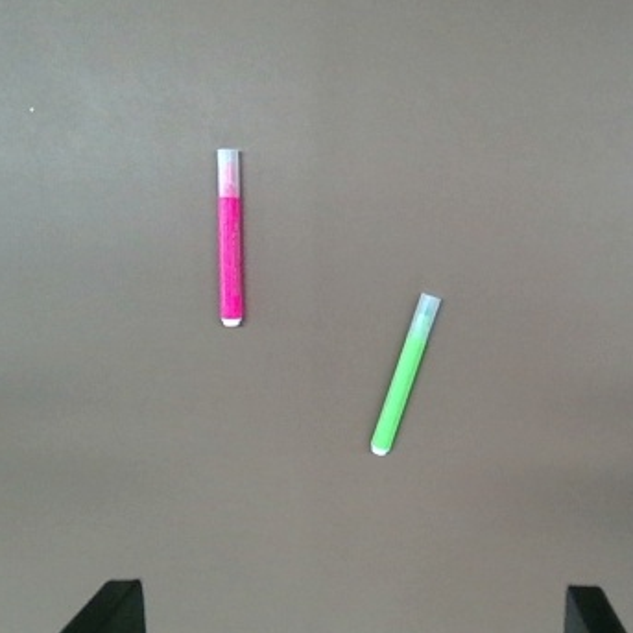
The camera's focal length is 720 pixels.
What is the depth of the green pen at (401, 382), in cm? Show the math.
Real size ≈ 13.3 cm
Edges: (377, 455), (431, 295)
Size in the image = √((431 - 377)² + (455 - 295)²) = 169 px
Distance from the camera = focal length × real size / size in the image = 720 × 13.3 / 169 = 56.7 cm
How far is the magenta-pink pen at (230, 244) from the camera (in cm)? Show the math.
Real size ≈ 13.2 cm
Edges: (230, 150), (230, 325)
Size in the image = 325 - 150 = 175 px
Distance from the camera = focal length × real size / size in the image = 720 × 13.2 / 175 = 54.3 cm
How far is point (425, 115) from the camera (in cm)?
53.2
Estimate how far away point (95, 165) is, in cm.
53.9
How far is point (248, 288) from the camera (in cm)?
55.4
